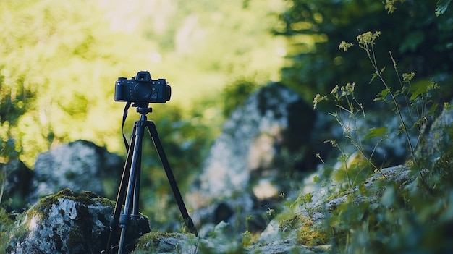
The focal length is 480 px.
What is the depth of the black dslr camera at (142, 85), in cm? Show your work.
Edges: (114, 86), (171, 88)
True span ≈ 34.9 cm
Span in pixels = √((171 - 114)² + (88 - 86)²) = 57 px
Distance from the camera = focal length · true span / span in pixels = 480 · 34.9 / 57 = 293.9 cm
